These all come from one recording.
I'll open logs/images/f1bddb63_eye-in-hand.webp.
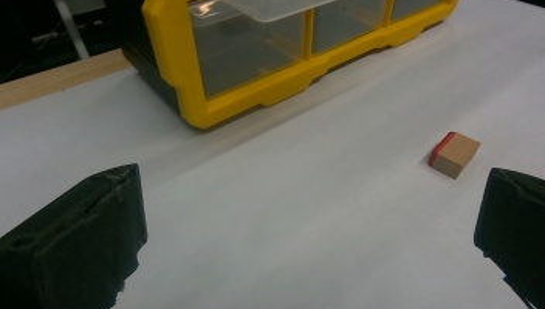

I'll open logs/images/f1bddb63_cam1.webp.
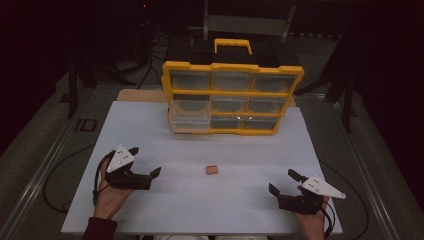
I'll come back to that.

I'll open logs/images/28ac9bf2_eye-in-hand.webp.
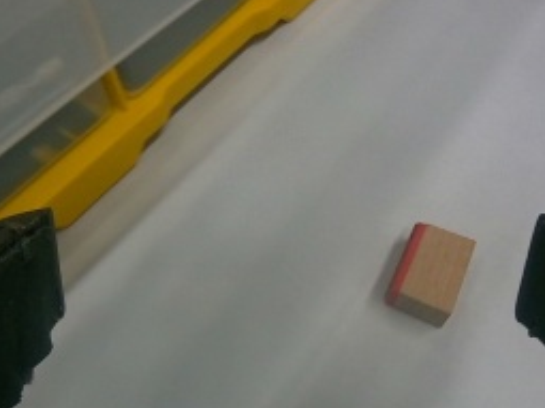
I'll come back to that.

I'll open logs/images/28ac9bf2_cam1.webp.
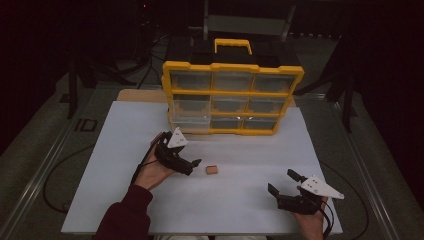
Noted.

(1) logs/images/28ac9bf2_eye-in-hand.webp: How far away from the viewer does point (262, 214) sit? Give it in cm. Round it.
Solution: 22 cm
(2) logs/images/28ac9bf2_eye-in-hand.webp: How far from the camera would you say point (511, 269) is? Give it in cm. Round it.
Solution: 20 cm
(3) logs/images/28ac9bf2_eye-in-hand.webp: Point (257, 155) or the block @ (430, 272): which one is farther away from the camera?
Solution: point (257, 155)
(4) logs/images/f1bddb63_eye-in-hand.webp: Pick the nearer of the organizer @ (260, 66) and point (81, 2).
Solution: the organizer @ (260, 66)
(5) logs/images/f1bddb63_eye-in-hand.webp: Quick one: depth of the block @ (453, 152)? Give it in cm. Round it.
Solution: 25 cm
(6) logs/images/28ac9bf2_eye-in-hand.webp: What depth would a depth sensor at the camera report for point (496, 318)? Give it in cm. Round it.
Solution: 19 cm
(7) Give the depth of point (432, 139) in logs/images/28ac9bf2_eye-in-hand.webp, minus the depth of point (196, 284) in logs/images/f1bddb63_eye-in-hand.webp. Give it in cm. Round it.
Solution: 4 cm
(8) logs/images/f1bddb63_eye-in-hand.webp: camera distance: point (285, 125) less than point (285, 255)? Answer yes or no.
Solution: no
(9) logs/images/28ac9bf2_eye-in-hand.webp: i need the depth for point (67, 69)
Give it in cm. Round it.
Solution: 19 cm
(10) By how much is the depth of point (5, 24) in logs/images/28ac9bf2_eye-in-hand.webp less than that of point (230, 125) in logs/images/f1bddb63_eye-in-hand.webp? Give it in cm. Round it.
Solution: 15 cm
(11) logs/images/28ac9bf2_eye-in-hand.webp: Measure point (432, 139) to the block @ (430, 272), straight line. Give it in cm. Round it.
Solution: 9 cm
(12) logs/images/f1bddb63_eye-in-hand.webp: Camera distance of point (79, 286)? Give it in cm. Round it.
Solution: 6 cm
